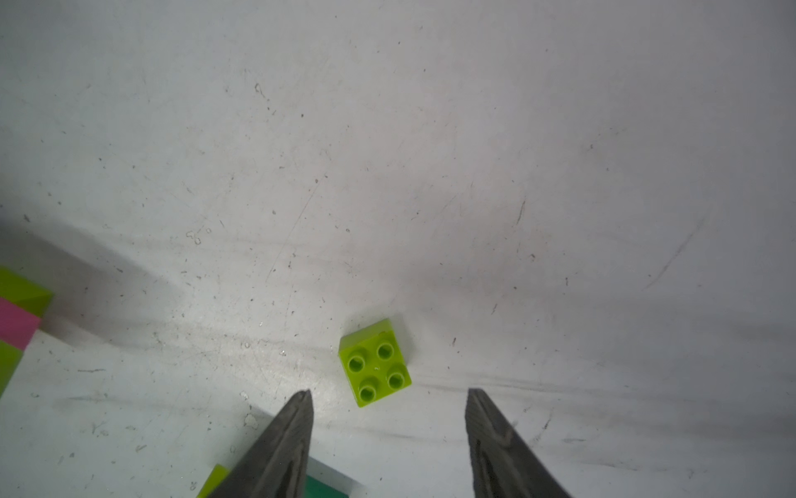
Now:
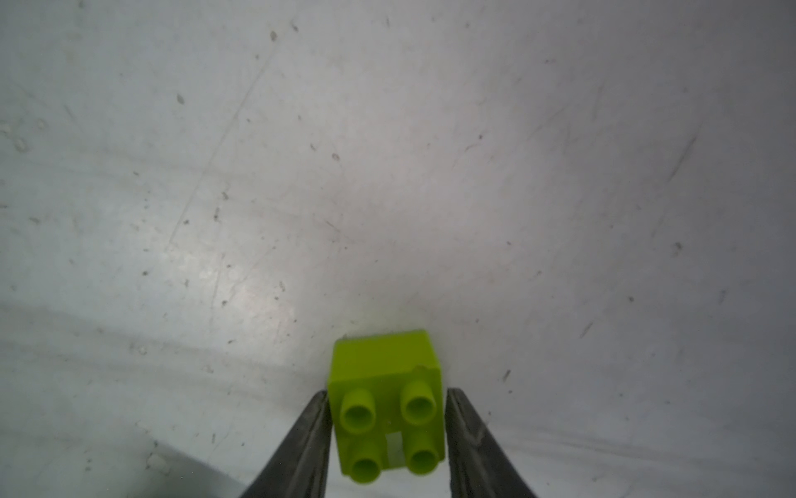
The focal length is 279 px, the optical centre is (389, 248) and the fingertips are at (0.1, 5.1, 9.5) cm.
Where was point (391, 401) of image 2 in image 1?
[372, 352]
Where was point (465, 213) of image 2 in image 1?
[415, 250]
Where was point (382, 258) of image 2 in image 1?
[375, 278]
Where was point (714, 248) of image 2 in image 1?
[553, 255]
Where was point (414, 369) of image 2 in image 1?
[380, 333]
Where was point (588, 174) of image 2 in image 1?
[475, 224]
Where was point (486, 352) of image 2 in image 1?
[439, 327]
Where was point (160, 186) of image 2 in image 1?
[262, 253]
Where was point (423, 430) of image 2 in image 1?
[390, 363]
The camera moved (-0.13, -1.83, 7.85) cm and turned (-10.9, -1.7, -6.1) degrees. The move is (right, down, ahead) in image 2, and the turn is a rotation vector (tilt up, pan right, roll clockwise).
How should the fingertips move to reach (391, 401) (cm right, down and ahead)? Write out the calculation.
In image 1: (372, 352)
Lens distortion: small
With the camera's turn undone = (372, 352) rotated by (10.9, 1.7, 6.1) degrees = (373, 293)
Disparity in y = 293 - 401 = -108 px
Pixels from centre = 293 - 248 = 45 px
Depth = (focal length × move down - pixels from centre × move ahead) / disparity = (279 × (-1.83) - 45 × 7.85) / (-108) = (-510.57 - 353.25) / (-108) = -863.82 / (-108) = 8.0 cm
Right of the camera ≈ 0.1 cm
Down from the camera ≈ 4.1 cm
Offset = (right, down, depth) - fingertips = (0.1, 4.1, 8.0) - (0.1, 5.1, 9.5) = (0.0, -1.0, -1.5) cm
Would the fingertips close on that exact spot? maybe
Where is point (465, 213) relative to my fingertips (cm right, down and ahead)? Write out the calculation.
In image 1: (415, 250)
Lens distortion: small
With the camera's turn undone = (415, 250) rotated by (10.9, 1.7, 6.1) degrees = (426, 200)
Disparity in x = 426 - 465 = -39 px
Pixels from centre = 426 - 389 = 37 px
Depth = (focal length × move right - pixels from centre × move ahead) / disparity = (279 × (-0.13) - 37 × 7.85) / (-39) = (-36.27 - 290.45) / (-39) = -326.72 / (-39) = 8.4 cm
Right of the camera = (x - centre x) × depth / focal length = (465 - 389) × 8.4 / 279 = 2.3 cm
Down from the camera = (y - centre y) × depth / focal length = (213 - 248) × 8.4 / 279 = -1.1 cm
Offset = (right, down, depth) - fingertips = (2.3, -1.1, 8.4) - (0.1, 5.1, 9.5) = (2.2, -6.2, -1.1) cm
Would the fingertips close on that exact spot? no
